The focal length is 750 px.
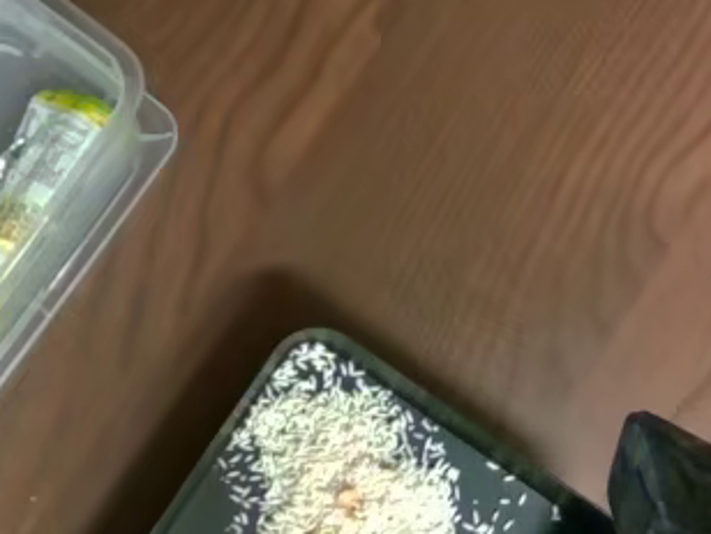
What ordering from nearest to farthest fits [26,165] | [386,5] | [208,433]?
1. [26,165]
2. [208,433]
3. [386,5]

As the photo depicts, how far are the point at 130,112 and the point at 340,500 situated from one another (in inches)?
8.44

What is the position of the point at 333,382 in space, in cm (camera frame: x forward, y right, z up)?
(38.4, -1.2, -5.7)

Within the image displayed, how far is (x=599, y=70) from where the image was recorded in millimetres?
417

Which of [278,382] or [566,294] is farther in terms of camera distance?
[566,294]

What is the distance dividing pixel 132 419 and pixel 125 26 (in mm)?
207

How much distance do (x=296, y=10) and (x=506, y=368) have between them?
21.6 cm

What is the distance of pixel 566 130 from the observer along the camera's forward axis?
0.41 m

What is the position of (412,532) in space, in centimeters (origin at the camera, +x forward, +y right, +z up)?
(38.5, 2.5, -12.9)

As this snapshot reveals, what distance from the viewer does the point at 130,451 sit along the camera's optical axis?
1.218 feet

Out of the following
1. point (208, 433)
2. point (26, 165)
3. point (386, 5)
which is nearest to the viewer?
point (26, 165)

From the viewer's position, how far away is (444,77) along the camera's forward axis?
0.41 metres

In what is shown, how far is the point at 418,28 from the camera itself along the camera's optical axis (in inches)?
15.94

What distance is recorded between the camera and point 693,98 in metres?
0.42

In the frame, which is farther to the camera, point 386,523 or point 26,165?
point 386,523

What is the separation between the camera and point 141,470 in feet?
1.22

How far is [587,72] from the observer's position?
1.366ft

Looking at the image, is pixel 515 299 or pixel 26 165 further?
pixel 515 299

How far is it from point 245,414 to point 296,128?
149 mm

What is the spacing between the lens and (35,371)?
0.37 meters

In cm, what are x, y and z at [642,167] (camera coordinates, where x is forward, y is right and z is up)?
(41.7, 14.7, 5.3)

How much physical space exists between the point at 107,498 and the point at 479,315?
20.9 cm

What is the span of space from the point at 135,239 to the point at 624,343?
0.26m
